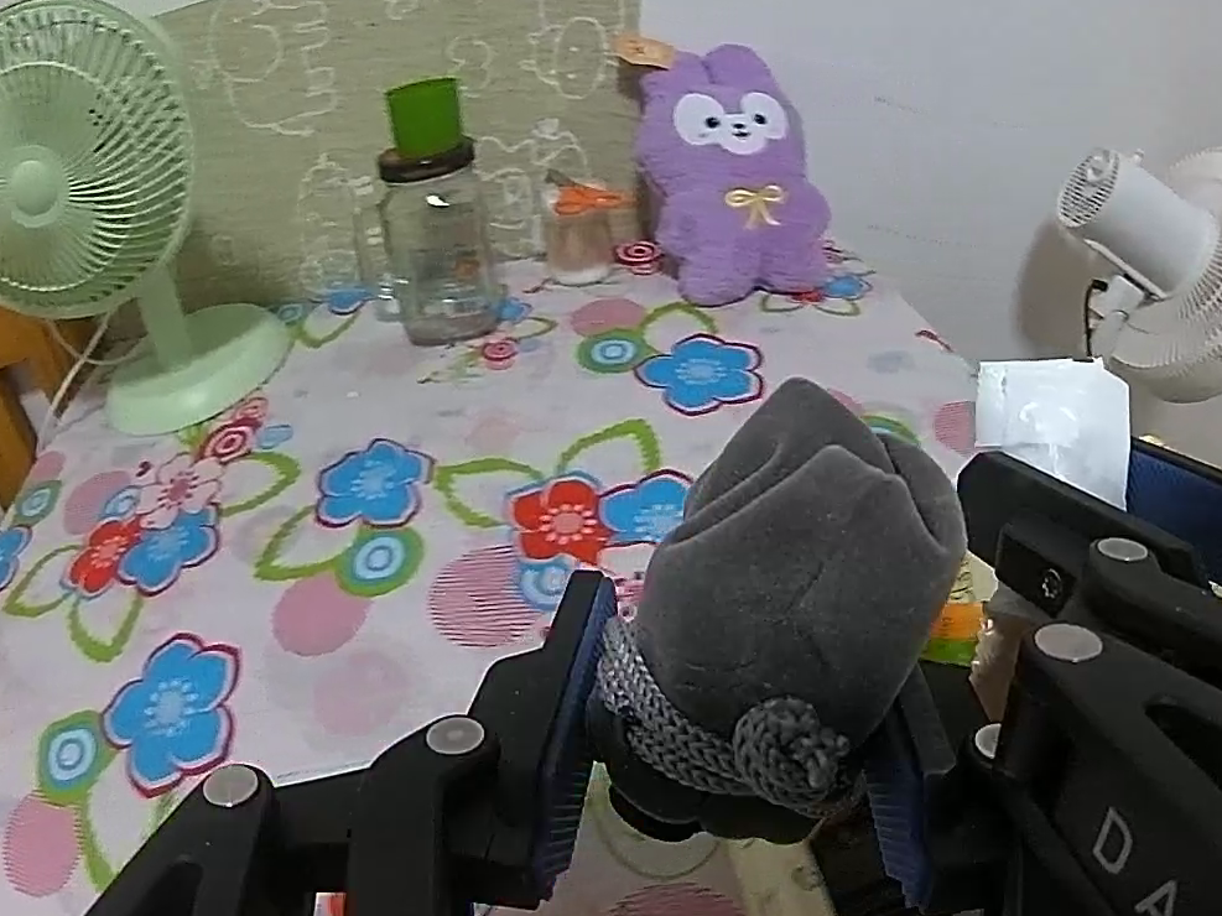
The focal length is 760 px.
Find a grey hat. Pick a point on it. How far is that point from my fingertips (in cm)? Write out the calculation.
Where the fingertips would meet: pixel (720, 596), depth ≈ 13.1 cm
Grey hat: pixel (799, 584), depth ≈ 7.6 cm
Forward = object depth - fingertip depth = 7.6 - 13.1 = -5.5 cm
Right of the fingertips ≈ 0.8 cm
Down from the fingertips ≈ -1.6 cm
Total distance = √(forward² + right² + down²) = √((-5.5)² + 0.8² + (-1.6)²) = 5.8 cm
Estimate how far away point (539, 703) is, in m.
0.08
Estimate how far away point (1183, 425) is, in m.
1.13
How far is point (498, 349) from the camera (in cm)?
52.8
